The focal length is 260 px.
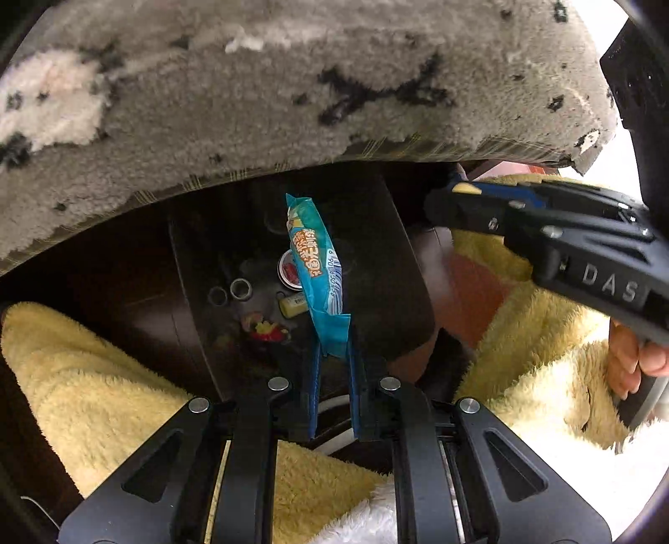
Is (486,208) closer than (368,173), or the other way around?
(486,208)

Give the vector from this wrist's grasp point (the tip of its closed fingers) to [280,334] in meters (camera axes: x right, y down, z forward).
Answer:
(-0.082, 0.062, 0.240)

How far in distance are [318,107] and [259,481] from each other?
0.16 meters

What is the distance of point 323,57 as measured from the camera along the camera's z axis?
85mm

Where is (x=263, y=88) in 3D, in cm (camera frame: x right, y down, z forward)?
(-3.2, -8.2, 9.2)

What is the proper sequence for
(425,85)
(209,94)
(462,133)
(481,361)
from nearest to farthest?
(209,94) → (425,85) → (462,133) → (481,361)

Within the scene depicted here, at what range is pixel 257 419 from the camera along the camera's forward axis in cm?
6.1

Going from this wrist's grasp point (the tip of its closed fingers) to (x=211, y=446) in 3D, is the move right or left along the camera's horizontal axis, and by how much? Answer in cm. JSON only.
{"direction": "left", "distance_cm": 3.5}

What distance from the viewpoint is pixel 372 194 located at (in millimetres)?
229

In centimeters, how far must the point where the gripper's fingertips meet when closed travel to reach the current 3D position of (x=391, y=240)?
12.5

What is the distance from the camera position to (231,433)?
0.205ft

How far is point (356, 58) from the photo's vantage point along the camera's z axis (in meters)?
0.09

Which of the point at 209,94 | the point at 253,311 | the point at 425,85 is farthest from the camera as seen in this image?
the point at 253,311

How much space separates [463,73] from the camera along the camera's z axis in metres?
0.11

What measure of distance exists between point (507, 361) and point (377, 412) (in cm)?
18.5

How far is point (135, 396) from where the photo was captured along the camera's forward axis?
14.8cm

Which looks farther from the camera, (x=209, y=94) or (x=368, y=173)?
(x=368, y=173)

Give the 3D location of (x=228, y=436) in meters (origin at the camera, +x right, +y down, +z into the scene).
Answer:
(-0.033, 0.051, 0.062)

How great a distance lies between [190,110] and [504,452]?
0.17m

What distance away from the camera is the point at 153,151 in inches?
3.71

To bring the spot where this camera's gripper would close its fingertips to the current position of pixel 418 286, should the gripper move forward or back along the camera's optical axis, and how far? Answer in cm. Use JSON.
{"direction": "forward", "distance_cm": 9.4}

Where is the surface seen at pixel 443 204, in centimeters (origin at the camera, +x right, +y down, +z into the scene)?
(4.9, -3.0, 10.7)

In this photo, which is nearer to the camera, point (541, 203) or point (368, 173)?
point (541, 203)

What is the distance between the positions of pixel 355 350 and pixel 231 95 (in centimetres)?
12.2

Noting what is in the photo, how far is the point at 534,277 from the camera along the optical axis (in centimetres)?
6.3

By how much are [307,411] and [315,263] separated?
0.200ft
